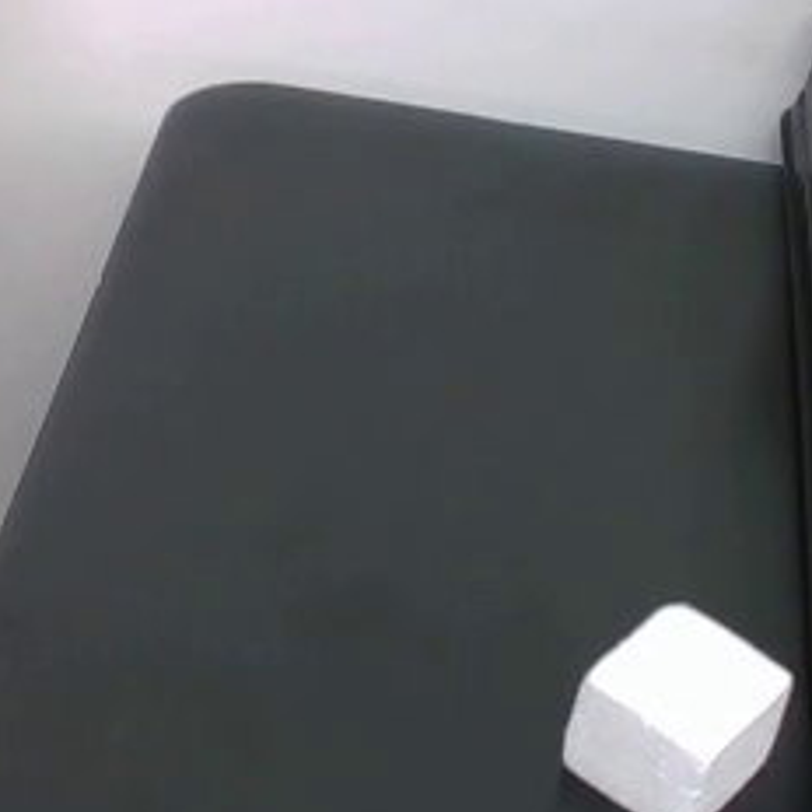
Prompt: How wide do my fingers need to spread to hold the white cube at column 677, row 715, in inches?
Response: 1.7 inches

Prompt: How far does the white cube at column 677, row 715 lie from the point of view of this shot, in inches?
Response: 17.8 inches

